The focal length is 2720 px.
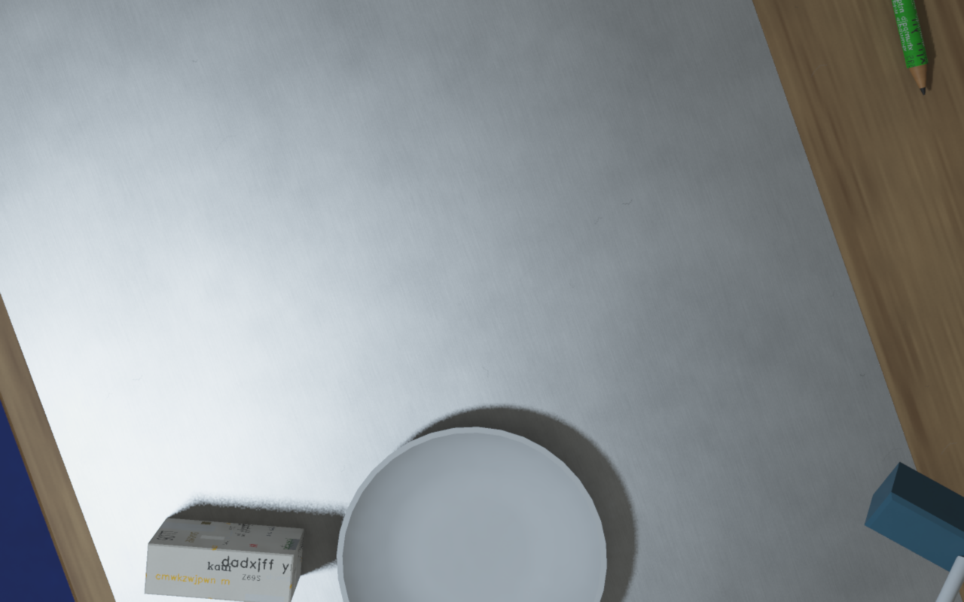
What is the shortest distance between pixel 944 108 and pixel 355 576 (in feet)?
1.310

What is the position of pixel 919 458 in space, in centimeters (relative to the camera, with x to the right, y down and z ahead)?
(23.5, 8.5, 145.8)

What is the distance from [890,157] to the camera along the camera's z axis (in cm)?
144.5

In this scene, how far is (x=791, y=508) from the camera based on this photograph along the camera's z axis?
1459mm

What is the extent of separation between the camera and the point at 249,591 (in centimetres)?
137.7

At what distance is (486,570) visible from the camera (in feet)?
4.781

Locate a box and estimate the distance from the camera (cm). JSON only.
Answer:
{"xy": [224, 561], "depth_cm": 137.5}

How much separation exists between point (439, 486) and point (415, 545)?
35 mm

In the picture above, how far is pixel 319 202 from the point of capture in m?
1.446

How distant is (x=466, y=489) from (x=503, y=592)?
0.194ft

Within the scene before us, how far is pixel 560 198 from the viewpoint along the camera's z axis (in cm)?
144.6

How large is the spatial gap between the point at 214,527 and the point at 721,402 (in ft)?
0.913

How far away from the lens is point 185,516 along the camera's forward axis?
1.459 m

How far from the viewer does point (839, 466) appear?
1458 millimetres

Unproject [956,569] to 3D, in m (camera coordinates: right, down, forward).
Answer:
(0.211, 0.119, 1.204)
